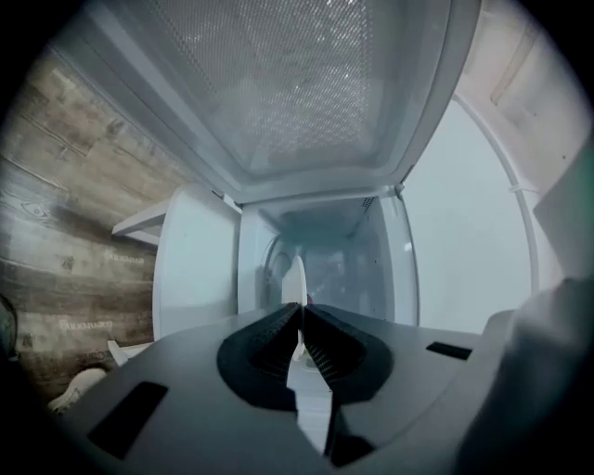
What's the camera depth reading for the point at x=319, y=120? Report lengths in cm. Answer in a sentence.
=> Measured from the camera, the point at x=319, y=120 is 8.9 cm away.
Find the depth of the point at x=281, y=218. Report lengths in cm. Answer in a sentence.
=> From the lens, the point at x=281, y=218 is about 24.2 cm away.
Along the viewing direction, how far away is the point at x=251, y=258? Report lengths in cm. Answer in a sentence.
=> The camera sees the point at x=251, y=258 at a depth of 19.2 cm.
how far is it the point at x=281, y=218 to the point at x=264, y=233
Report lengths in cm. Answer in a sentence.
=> The estimated distance from the point at x=264, y=233 to the point at x=281, y=218 is 4.5 cm.
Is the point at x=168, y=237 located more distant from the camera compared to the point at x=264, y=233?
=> nope
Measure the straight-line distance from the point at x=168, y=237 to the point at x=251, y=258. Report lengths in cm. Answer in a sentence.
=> The straight-line distance between the point at x=168, y=237 and the point at x=251, y=258 is 10.8 cm.
